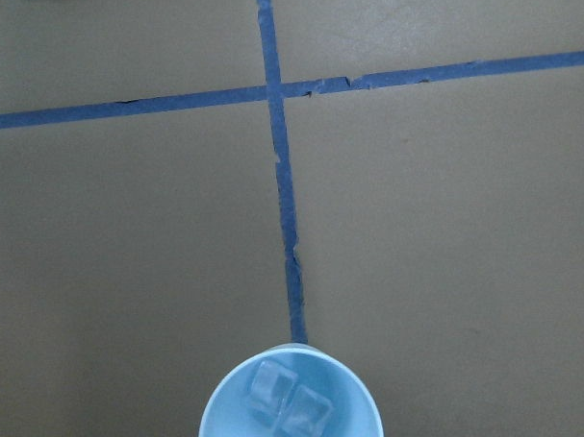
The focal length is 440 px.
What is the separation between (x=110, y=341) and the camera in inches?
10.80

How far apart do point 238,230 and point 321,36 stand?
140mm

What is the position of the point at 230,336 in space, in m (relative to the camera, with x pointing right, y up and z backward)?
(-0.038, -0.073, -0.274)

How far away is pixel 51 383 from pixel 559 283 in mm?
319

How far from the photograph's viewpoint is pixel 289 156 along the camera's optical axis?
28.7cm

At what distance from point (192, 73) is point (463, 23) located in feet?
0.598

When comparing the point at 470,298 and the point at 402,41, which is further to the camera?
the point at 402,41

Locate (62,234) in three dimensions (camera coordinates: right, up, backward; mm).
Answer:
(-146, -10, -283)

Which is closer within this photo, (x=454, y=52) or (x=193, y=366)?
(x=193, y=366)

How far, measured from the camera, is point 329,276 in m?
0.277

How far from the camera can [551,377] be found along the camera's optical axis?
268mm

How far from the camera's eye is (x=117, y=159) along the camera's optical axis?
28.8 centimetres

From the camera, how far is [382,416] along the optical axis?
26.7 centimetres

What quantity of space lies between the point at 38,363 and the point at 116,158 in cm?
13.6

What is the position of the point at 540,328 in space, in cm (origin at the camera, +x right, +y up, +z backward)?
(15.2, -6.8, -27.2)

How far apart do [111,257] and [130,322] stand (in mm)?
42

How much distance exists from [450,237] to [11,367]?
284 millimetres

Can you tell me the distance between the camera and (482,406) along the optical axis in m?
0.266

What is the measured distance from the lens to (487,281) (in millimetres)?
275

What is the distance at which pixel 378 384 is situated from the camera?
0.883ft
